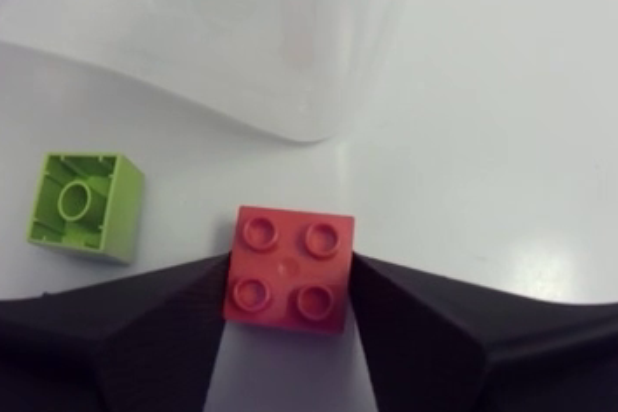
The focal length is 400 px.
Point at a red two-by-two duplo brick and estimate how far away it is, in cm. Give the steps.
Pixel: (290, 248)
Opposite edges: (283, 327), (295, 212)
Size in pixels = sqrt((295 - 283)**2 + (327 - 212)**2) = 116 px
Actual size ~ 3.7 cm
Distance = focal length * actual size / size in pixels = 400 * 3.7 / 116 = 12.8 cm
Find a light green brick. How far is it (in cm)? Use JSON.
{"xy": [89, 187], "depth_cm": 11.1}
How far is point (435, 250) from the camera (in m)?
0.12
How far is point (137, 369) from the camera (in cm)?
6.0
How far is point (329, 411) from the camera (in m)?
0.10
